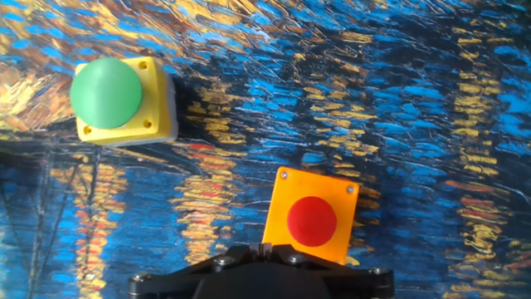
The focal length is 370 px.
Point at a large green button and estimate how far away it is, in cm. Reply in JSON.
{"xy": [105, 90], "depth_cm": 31.1}
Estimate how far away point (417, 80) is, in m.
0.394
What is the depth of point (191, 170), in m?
0.390
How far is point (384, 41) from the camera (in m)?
0.399
